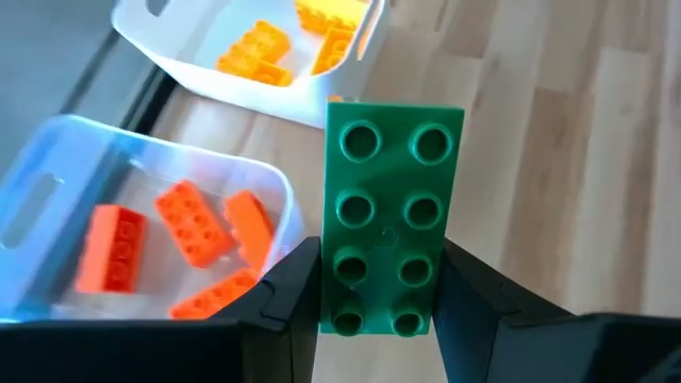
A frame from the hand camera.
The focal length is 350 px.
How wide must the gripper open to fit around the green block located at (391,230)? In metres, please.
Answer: 0.030 m or so.
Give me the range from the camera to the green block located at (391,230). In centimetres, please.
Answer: Roughly 8.6 cm.
